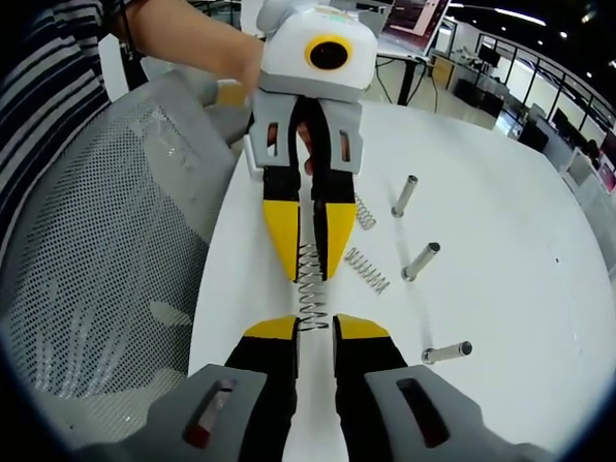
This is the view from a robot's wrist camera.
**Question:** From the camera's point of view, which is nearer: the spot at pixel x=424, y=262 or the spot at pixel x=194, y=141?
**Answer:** spot at pixel x=424, y=262

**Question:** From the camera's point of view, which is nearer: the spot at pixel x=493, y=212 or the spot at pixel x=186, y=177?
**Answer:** spot at pixel x=186, y=177

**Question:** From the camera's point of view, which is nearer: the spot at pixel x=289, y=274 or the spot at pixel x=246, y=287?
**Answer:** spot at pixel x=289, y=274

